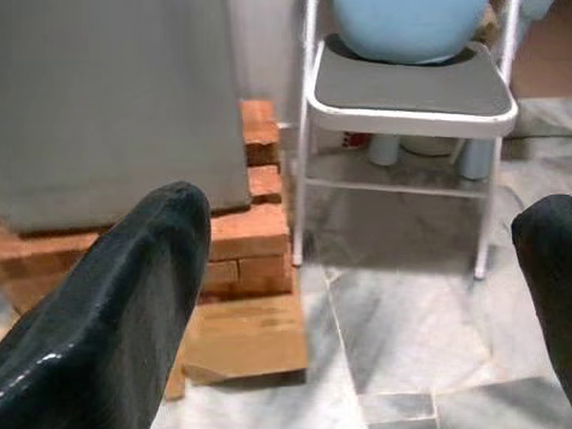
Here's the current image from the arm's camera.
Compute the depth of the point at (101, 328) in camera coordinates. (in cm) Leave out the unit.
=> 6.2
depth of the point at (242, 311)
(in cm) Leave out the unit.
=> 102.2
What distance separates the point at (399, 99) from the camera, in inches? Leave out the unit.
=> 33.6
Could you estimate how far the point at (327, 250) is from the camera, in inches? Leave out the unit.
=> 44.6
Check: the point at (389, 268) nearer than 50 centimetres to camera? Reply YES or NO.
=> NO.
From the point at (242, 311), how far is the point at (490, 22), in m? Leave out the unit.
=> 0.822
